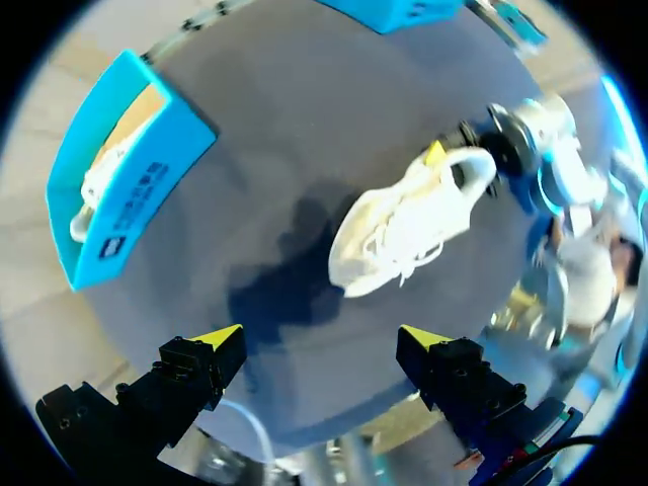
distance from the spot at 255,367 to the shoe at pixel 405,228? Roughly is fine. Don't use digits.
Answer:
Fourteen inches
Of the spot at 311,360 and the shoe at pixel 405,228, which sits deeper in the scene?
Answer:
The spot at 311,360
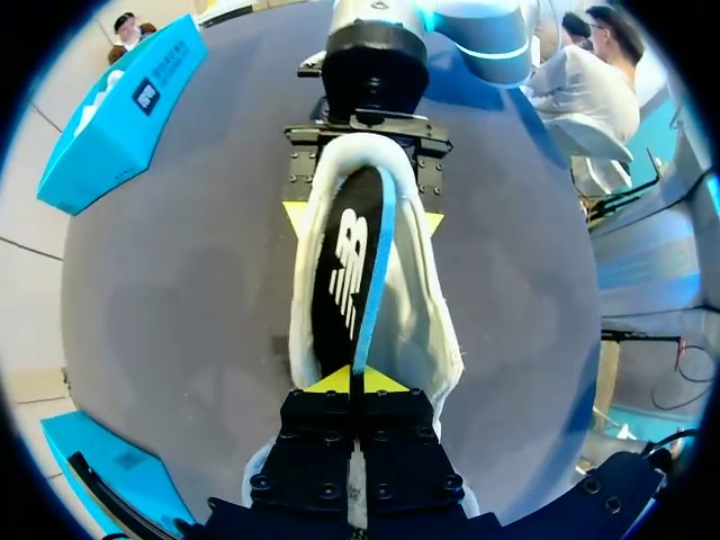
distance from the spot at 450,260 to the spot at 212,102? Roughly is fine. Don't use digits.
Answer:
Fifteen inches
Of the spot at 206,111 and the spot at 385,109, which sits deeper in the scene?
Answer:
The spot at 206,111
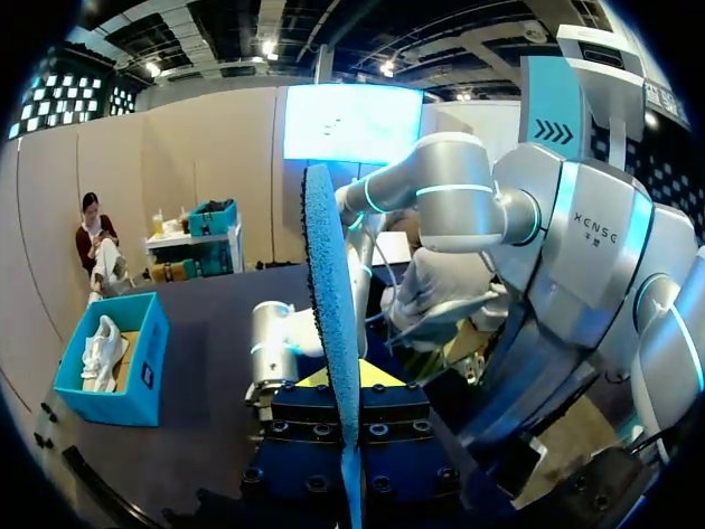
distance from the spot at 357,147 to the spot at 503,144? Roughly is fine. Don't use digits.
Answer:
Seventy-two inches
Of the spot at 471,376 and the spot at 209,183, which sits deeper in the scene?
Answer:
The spot at 209,183
